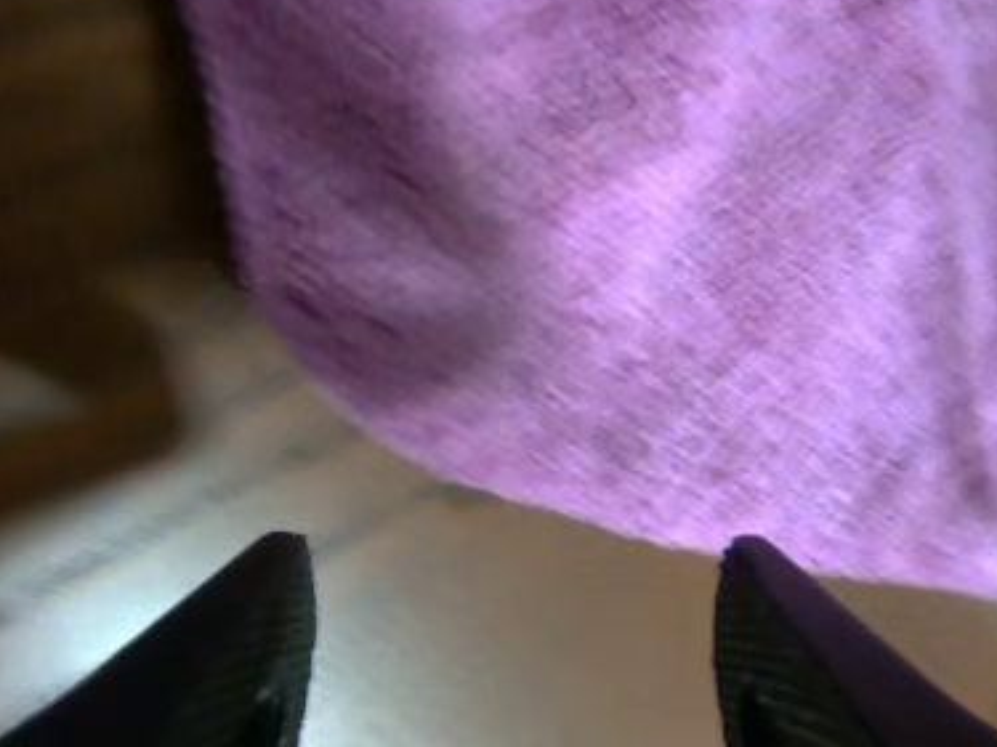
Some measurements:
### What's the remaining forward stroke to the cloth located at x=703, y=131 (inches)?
2.7

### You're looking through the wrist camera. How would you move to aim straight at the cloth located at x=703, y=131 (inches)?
1.3 to the right / 1.2 up

